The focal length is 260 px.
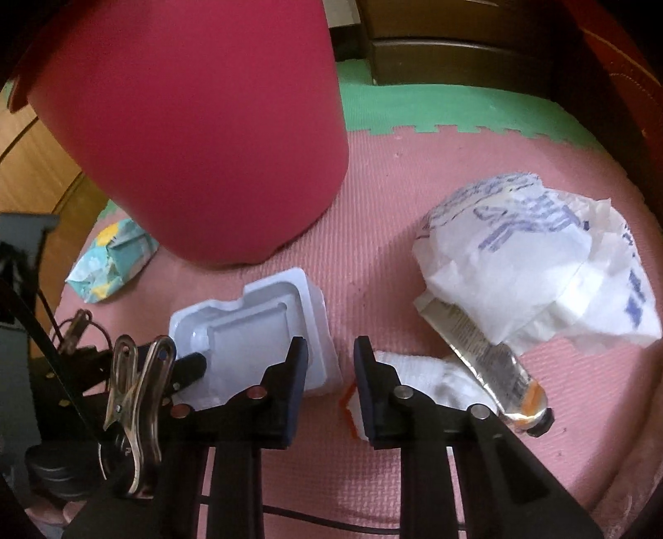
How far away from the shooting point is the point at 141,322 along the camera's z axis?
0.681 ft

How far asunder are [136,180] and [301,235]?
137 millimetres

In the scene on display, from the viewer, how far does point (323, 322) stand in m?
0.151

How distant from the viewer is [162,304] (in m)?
0.212

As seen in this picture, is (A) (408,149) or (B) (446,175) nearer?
(B) (446,175)

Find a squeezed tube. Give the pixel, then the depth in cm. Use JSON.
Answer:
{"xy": [485, 361], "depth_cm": 10.4}

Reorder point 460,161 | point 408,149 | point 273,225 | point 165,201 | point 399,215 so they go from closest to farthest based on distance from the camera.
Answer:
point 165,201 → point 273,225 → point 399,215 → point 460,161 → point 408,149

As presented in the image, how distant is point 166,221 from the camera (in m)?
0.136

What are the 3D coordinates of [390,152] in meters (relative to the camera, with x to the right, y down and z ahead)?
(0.063, -0.135, 0.246)

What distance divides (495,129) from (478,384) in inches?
12.75

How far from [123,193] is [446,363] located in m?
0.206

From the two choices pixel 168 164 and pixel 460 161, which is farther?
pixel 460 161

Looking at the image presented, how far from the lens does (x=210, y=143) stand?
100mm

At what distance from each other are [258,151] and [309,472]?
0.185m

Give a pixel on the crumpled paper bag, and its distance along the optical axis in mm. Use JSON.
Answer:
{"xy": [535, 265], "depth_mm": 52}

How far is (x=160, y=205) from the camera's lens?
12.2 centimetres

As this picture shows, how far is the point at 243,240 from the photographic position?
165mm

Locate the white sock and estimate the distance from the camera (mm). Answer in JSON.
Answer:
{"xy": [419, 375], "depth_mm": 113}

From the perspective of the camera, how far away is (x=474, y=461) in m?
0.049

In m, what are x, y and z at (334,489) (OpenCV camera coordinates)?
(0.001, 0.124, 0.111)
